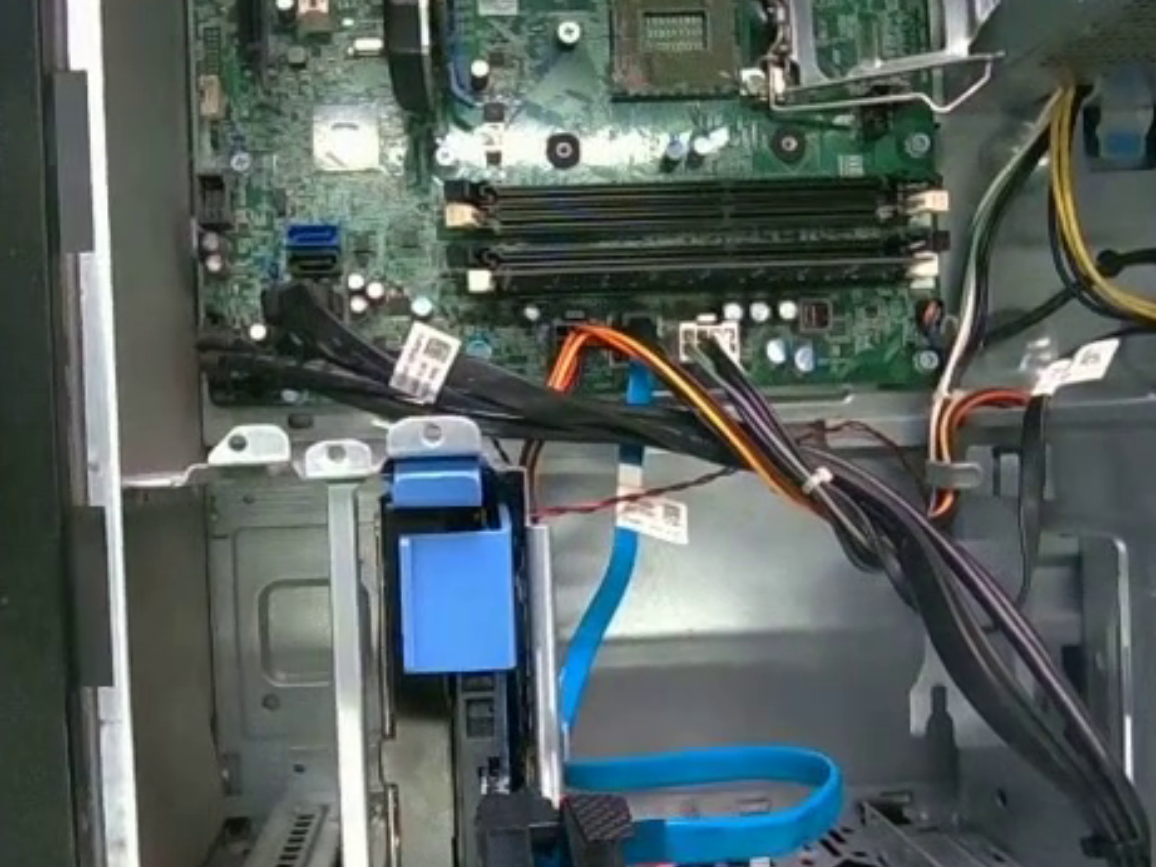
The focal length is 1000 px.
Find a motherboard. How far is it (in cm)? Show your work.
Location: (492, 119)
Endpoints: (194, 116), (934, 116)
Apparent size = 934 − 194 = 740 px
Actual size ≈ 24.7 cm
Depth = focal length × actual size / apparent size = 1000 × 24.7 / 740 = 33.4 cm
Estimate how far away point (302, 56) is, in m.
0.32
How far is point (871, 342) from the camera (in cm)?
33.4
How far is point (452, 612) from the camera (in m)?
0.19
